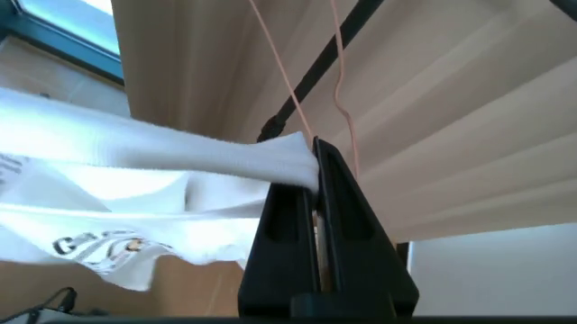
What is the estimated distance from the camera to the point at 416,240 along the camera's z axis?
145.9 cm

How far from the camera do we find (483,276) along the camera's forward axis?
1.090m

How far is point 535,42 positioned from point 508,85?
0.089 m

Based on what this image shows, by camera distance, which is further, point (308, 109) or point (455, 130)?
point (308, 109)

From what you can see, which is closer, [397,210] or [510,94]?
[510,94]

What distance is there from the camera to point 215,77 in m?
0.830

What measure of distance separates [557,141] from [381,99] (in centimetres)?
38.8

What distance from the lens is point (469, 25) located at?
1.592ft

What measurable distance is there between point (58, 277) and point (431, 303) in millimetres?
1471

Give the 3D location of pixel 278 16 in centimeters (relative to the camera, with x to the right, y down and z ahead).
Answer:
(-1.8, -29.3, 58.4)

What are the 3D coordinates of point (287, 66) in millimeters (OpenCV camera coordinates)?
(1, -224, 679)

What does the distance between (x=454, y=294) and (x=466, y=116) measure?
878 mm

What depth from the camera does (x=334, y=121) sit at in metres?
0.807

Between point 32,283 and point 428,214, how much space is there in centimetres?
146.7

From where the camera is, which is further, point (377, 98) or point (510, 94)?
point (377, 98)

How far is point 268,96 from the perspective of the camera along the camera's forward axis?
77.9cm

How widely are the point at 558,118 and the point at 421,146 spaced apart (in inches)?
10.87

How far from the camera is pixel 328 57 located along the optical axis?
1.203ft

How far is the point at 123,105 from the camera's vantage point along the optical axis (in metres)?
1.296

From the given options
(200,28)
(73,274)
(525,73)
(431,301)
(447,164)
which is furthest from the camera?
(431,301)

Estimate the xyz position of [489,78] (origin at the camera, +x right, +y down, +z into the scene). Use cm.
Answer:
(38.5, -15.9, 54.9)

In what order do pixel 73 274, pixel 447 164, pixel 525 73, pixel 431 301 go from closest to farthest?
pixel 525 73 < pixel 447 164 < pixel 73 274 < pixel 431 301

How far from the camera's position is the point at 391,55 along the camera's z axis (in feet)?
1.902
